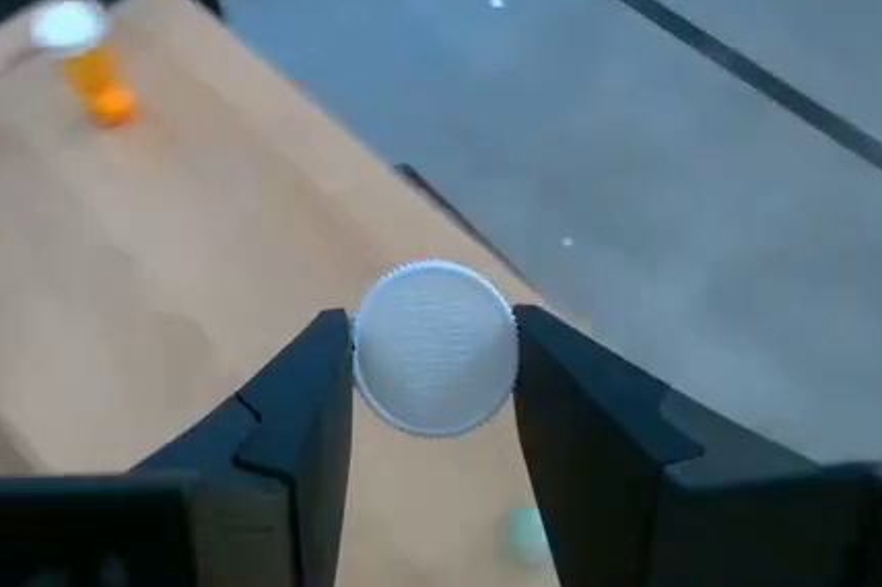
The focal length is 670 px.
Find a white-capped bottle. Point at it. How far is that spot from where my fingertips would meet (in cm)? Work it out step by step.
Where the fingertips would meet: at (439, 334), depth: about 10.9 cm
White-capped bottle: at (427, 344), depth: about 10.0 cm
Forward = object depth - fingertip depth = 10.0 - 10.9 = -0.9 cm
Right of the fingertips: about -0.3 cm
Down from the fingertips: about 0.0 cm
Distance = sqrt(forward^2 + right^2 + down^2) = sqrt((-0.9)^2 + (-0.3)^2 + 0.0^2) = 0.9 cm
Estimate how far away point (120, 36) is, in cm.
35.6
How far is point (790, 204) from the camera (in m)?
1.479
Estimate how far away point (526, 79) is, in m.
1.635
